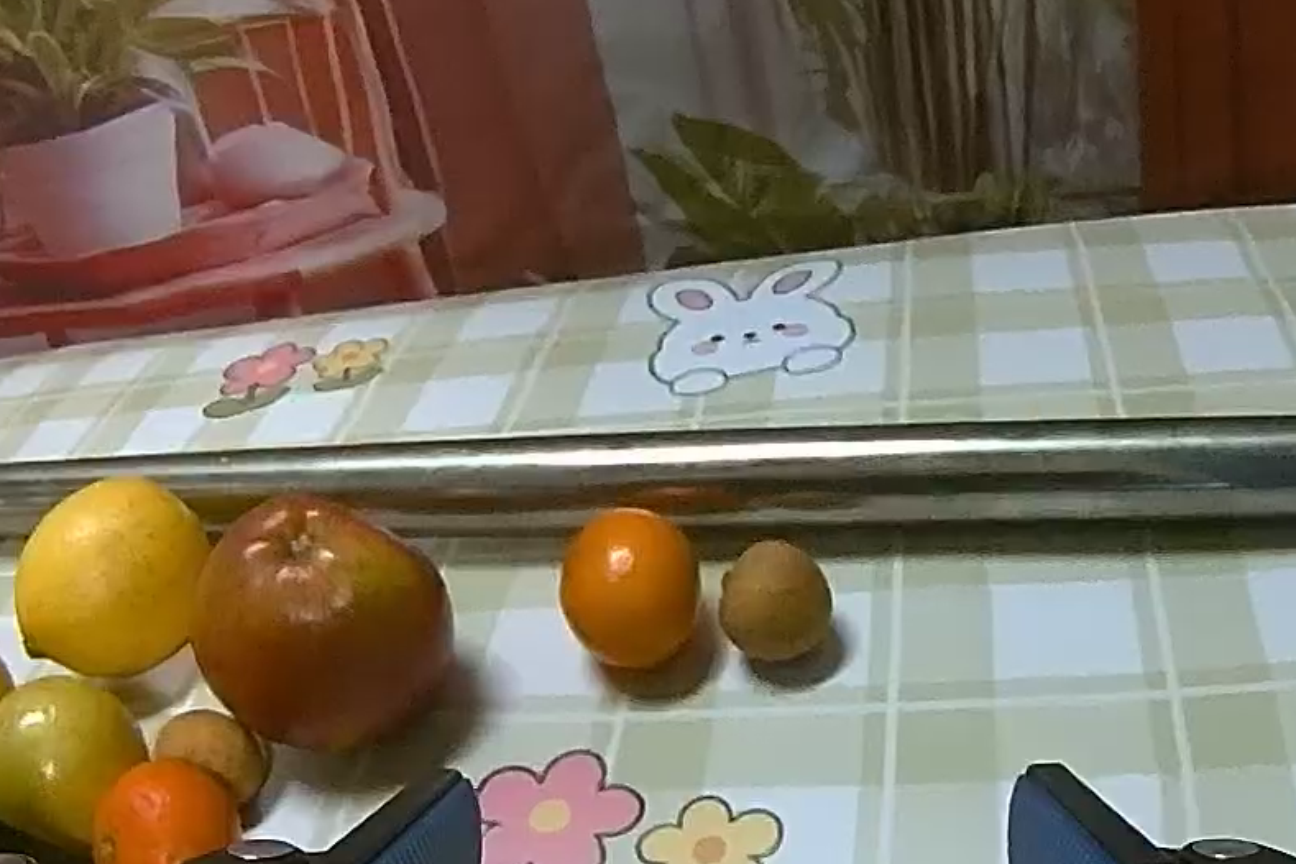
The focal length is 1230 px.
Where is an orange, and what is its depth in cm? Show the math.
Pixel: (633, 580)
Endpoints: (629, 508), (629, 669)
Size in the image = 669 - 508 = 161 px
Actual size ≈ 4.0 cm
Distance = focal length × actual size / size in the image = 1230 × 4.0 / 161 = 30.6 cm
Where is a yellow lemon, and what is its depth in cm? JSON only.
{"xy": [112, 557], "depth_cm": 31.3}
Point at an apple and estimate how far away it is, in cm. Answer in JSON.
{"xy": [322, 631], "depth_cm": 27.4}
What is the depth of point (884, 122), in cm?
64.5
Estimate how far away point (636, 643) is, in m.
0.294
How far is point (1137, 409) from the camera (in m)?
0.357
